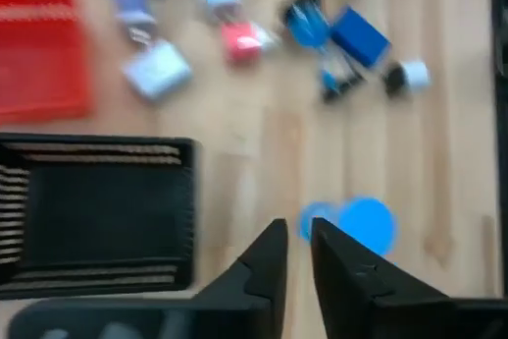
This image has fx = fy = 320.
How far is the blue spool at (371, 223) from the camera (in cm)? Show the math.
Actual size ≈ 4.1 cm
Endpoints: (345, 204), (393, 239)
Size in pixels = √((393 − 345)² + (239 − 204)²) = 59 px
Depth = focal length × actual size / size in pixels = 320 × 4.1 / 59 = 22.2 cm
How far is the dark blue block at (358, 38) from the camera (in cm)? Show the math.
Actual size ≈ 6.0 cm
Endpoints: (336, 19), (380, 57)
Size in pixels = √((380 − 336)² + (57 − 19)²) = 58 px
Depth = focal length × actual size / size in pixels = 320 × 6.0 / 58 = 33.1 cm
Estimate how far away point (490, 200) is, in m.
0.352
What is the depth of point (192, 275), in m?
0.234
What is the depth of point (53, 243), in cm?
25.9
